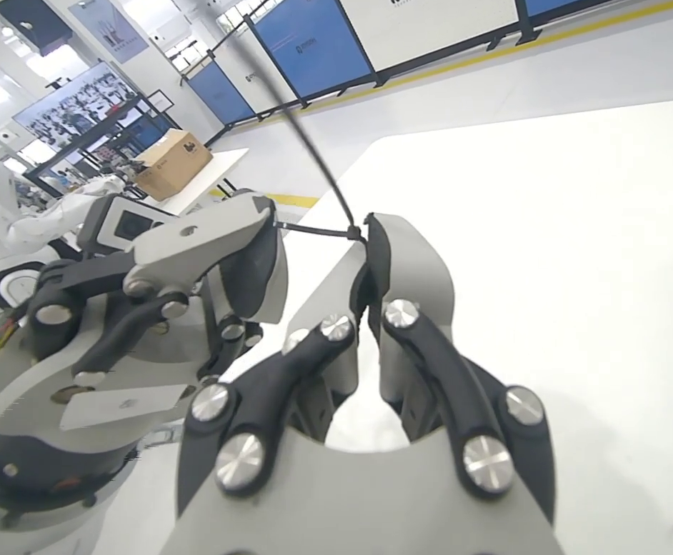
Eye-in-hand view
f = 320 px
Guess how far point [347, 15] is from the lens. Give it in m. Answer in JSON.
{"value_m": 2.43}
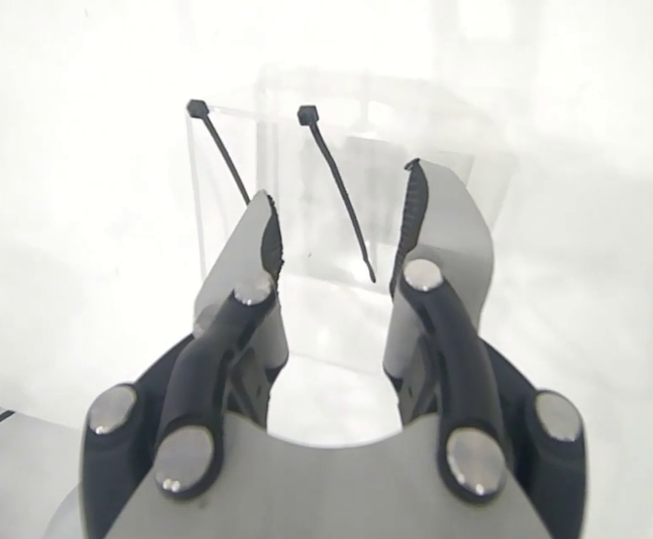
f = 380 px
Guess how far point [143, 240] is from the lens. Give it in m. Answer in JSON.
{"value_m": 0.21}
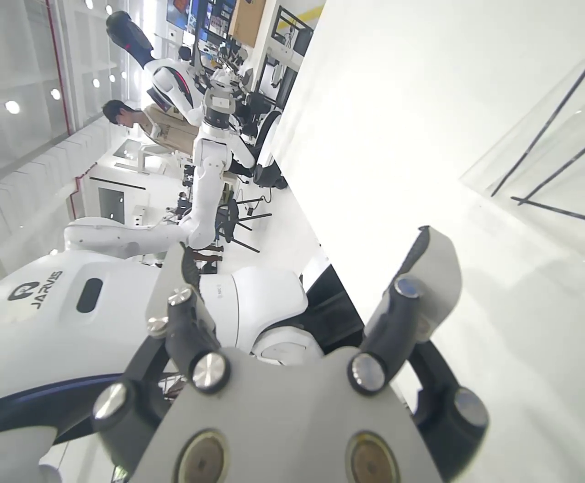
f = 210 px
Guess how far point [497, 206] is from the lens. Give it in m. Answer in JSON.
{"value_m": 0.18}
